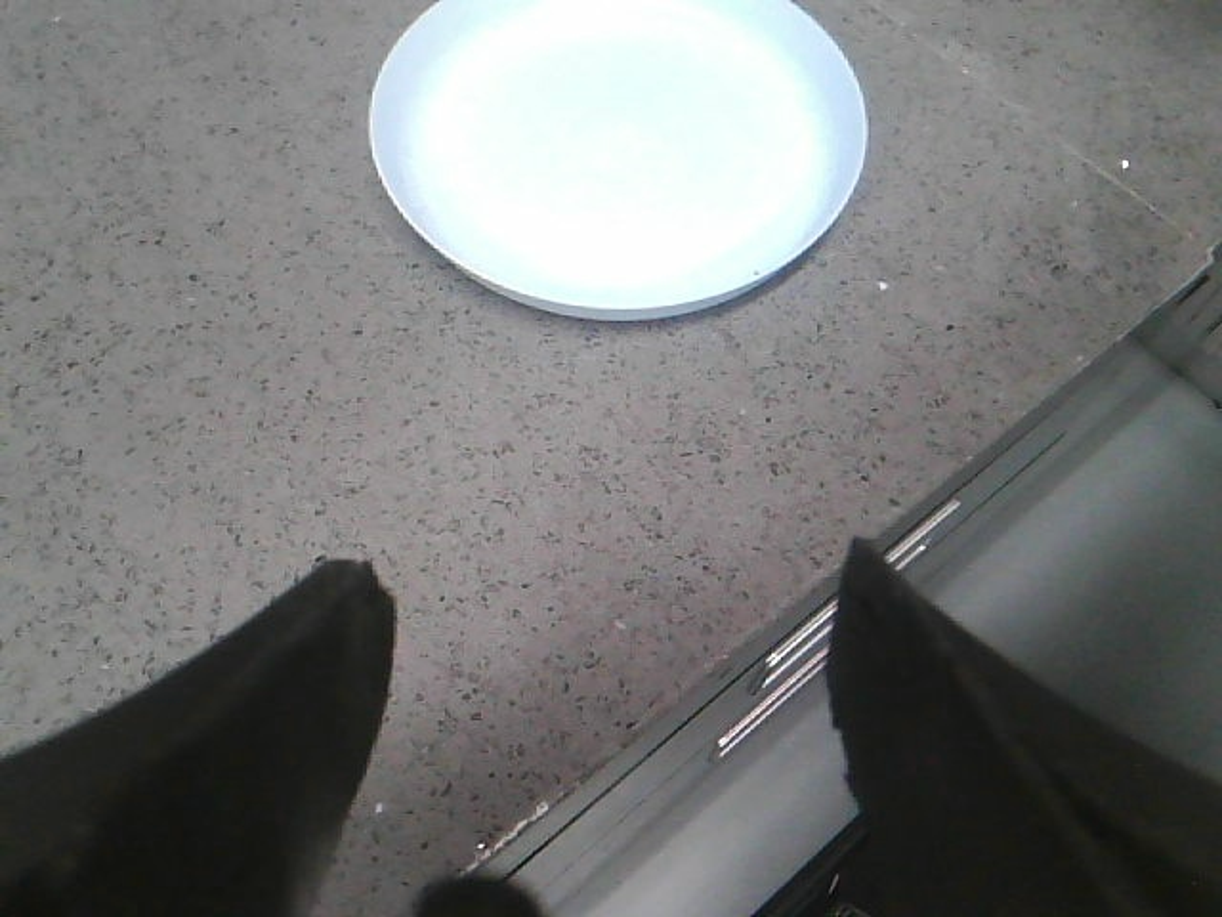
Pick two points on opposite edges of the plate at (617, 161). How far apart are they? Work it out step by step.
True span ≈ 17.8 cm
Edge pixels: (375, 160), (862, 160)
Apparent span = 862 - 375 = 487 px
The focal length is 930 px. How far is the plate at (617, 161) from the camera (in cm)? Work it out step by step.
Distance = focal length · true span / apparent span = 930 · 17.8 / 487 = 34.0 cm
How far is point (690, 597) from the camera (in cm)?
28.1
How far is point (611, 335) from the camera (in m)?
0.326
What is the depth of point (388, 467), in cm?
29.9
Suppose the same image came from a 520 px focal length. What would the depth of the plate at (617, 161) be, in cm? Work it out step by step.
Distance = focal length · true span / apparent span = 520 · 17.8 / 487 = 19.0 cm
